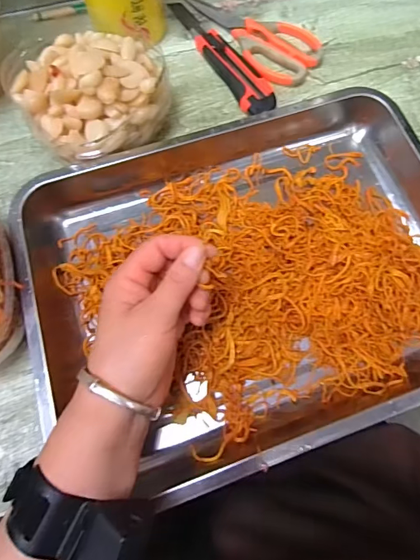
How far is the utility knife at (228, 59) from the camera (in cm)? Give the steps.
Opposite edges: (181, 2), (262, 113)
Physical size parallel to the image plane ≈ 16.5 cm
Apparent size = √((262 - 181)² + (113 - 2)²) = 137 px
Focal length ≈ 420 px
Distance = focal length × physical size / apparent size = 420 × 16.5 / 137 = 50.6 cm
